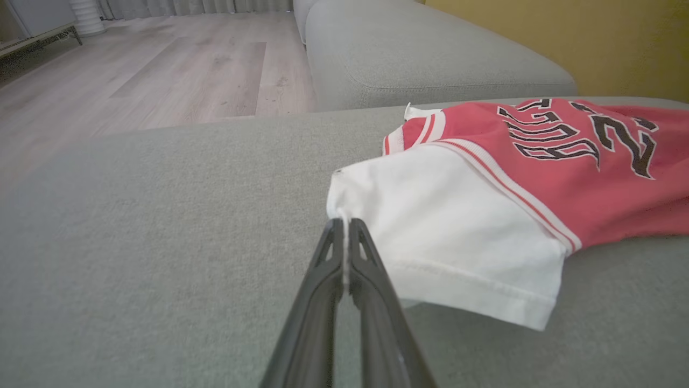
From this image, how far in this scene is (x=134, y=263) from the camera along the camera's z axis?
164 mm

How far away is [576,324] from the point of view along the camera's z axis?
0.138 m

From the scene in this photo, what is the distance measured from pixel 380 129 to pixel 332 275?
24.0 centimetres

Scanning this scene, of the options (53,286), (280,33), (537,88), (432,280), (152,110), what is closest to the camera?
(432,280)

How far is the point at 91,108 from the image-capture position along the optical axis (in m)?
1.136

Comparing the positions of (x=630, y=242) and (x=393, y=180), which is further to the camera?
(x=630, y=242)

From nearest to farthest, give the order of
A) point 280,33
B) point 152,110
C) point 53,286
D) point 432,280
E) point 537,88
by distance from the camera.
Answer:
1. point 432,280
2. point 53,286
3. point 537,88
4. point 152,110
5. point 280,33

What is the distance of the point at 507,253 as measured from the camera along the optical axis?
0.119 m

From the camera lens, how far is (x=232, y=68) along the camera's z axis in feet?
4.960

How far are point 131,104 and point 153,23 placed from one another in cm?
197.8

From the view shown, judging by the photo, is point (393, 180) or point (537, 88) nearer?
point (393, 180)

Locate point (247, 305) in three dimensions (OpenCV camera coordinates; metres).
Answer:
(-0.053, 0.056, 0.145)

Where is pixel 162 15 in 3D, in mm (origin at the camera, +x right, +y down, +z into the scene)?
(-1932, -2023, 2676)

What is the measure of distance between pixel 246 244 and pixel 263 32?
2518mm

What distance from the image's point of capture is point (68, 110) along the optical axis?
113.0 cm

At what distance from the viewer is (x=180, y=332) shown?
0.135 meters

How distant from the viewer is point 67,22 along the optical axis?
69.07 inches

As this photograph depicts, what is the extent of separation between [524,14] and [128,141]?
1020mm

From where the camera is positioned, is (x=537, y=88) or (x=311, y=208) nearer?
(x=311, y=208)

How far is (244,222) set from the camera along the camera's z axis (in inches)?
7.36

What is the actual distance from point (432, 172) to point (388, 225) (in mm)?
40

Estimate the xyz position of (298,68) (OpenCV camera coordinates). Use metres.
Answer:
(-0.264, -0.794, 1.513)
